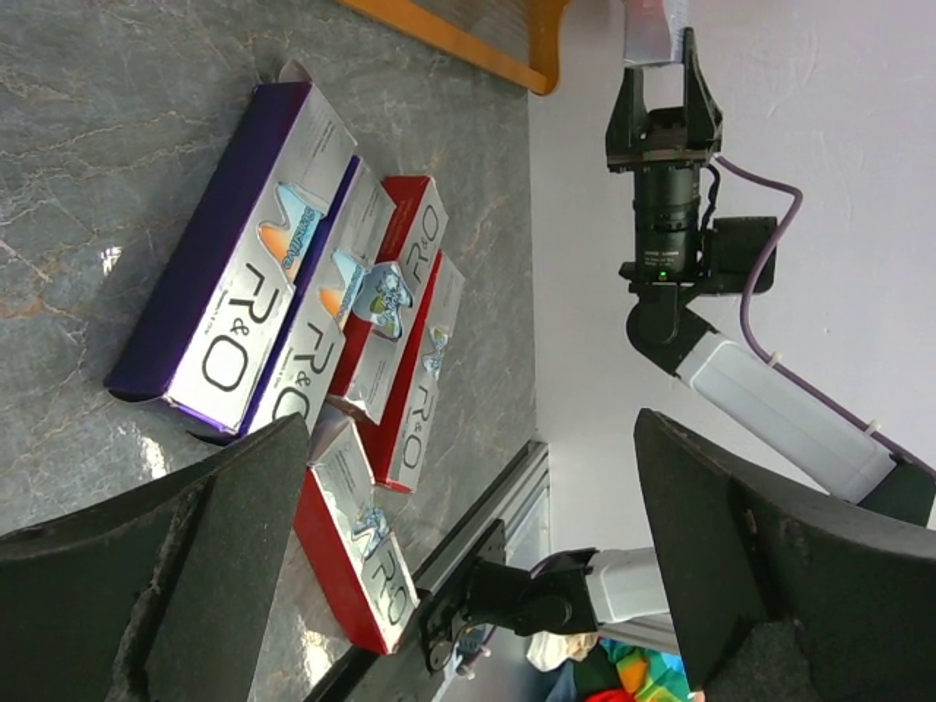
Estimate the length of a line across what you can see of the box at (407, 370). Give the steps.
Physical size ≈ 15.6 cm
Endpoints: (381, 482), (429, 282)
Size in pixels = sqrt((429 - 381)^2 + (482 - 282)^2) = 206 px
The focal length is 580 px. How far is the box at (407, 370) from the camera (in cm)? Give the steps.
Distance = focal length * physical size / size in pixels = 580 * 15.6 / 206 = 43.9 cm
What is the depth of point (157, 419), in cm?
28.0
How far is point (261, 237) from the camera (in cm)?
28.3
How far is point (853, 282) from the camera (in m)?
0.679
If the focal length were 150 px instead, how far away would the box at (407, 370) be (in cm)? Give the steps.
Distance = focal length * physical size / size in pixels = 150 * 15.6 / 206 = 11.4 cm
